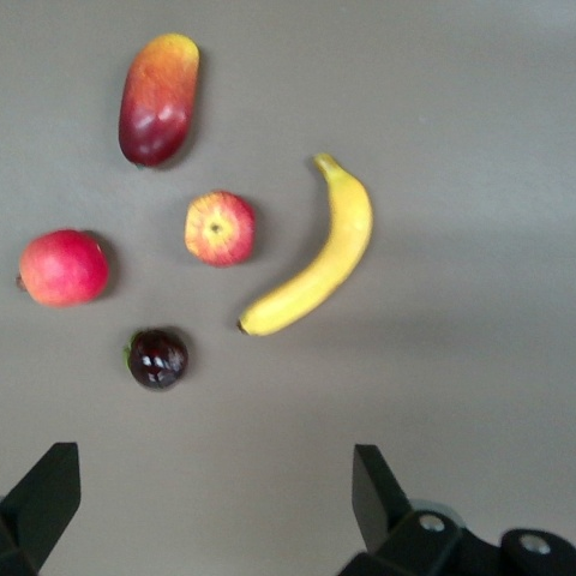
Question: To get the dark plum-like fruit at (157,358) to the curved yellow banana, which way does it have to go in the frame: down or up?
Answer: up

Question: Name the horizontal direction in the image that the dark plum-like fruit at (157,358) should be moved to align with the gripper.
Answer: right

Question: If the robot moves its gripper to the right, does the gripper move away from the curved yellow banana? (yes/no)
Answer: no

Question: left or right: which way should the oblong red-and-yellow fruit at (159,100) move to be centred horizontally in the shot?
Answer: right

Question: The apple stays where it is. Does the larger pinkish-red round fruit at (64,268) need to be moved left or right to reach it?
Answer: right

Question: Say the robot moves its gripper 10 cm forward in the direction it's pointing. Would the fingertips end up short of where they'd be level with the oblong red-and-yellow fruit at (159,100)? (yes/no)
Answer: yes

